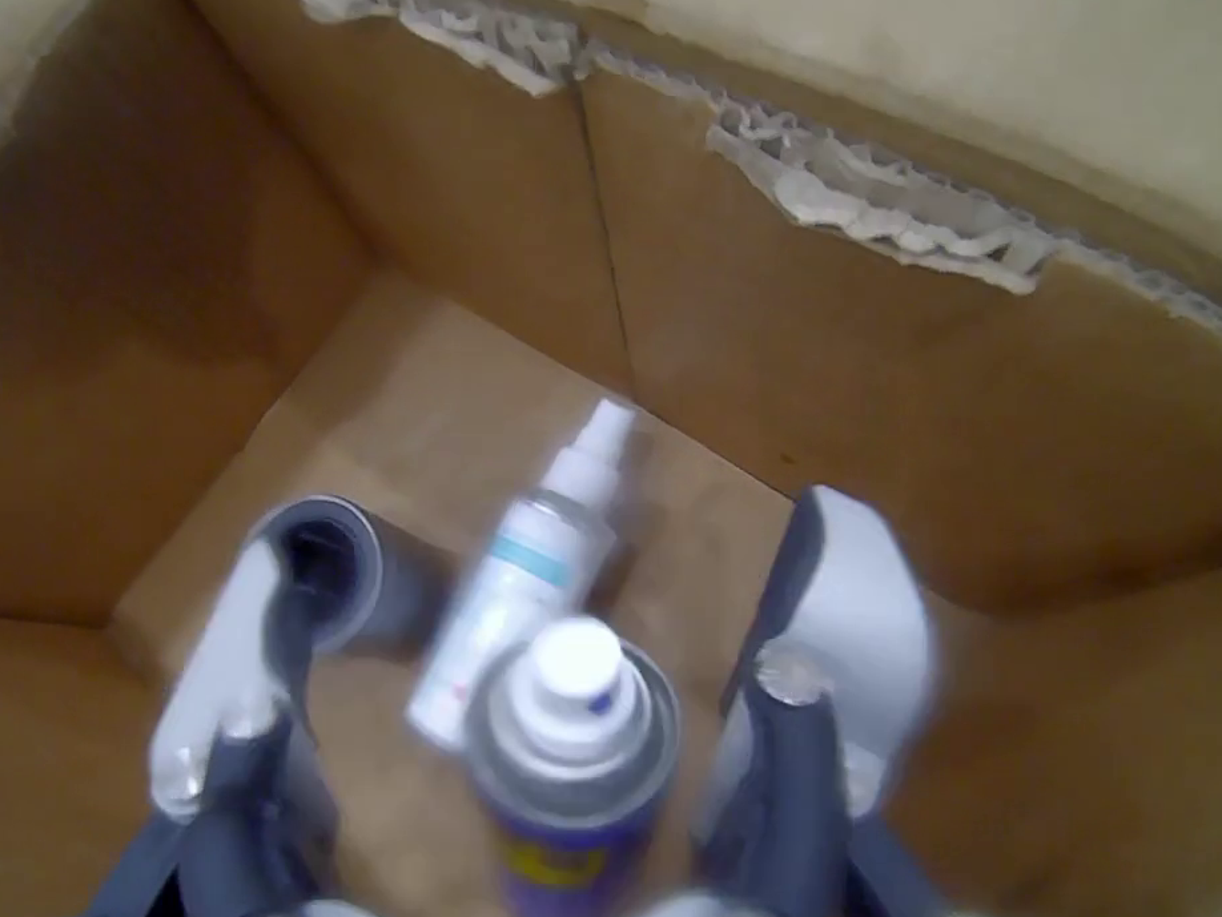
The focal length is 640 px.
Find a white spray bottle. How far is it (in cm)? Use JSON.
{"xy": [526, 579], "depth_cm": 21.7}
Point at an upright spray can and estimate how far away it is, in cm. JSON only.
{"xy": [575, 779], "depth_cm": 10.2}
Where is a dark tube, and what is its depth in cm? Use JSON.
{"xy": [349, 574], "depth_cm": 20.1}
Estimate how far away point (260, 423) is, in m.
0.30
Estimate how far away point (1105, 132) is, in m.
0.07
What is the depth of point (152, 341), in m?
0.23
